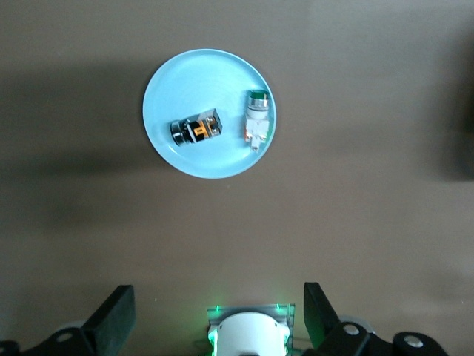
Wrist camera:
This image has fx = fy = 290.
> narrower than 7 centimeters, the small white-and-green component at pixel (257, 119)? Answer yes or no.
Yes
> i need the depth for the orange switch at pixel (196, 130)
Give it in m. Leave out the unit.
0.390
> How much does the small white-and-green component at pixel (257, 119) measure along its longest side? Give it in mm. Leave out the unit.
79
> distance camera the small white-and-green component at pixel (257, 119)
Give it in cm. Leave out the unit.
38.5
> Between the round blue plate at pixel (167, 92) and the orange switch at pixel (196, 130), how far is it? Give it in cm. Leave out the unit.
6.8
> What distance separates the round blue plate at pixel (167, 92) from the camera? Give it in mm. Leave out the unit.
395
